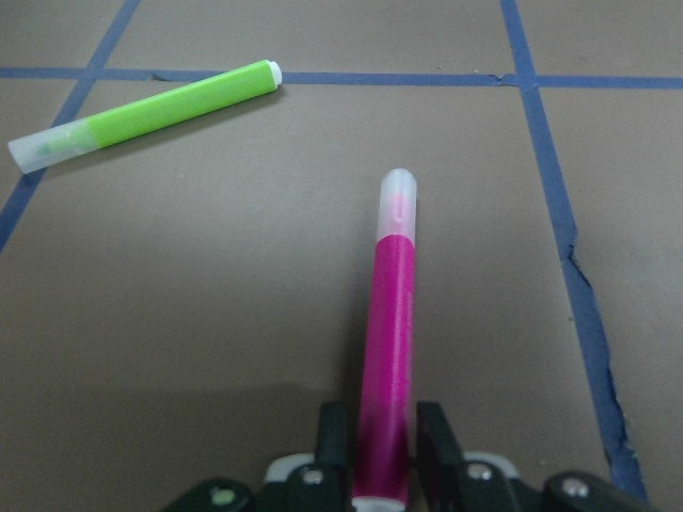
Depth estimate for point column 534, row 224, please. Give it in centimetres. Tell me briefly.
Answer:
Around 20.9 cm.
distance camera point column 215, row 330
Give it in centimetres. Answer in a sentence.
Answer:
I'd estimate 18.5 cm.
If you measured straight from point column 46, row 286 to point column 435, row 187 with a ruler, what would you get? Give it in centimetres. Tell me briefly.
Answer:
Looks like 16.8 cm.
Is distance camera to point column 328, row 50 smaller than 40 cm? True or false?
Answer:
True
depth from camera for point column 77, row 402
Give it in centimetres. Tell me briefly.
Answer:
17.1 cm or so.
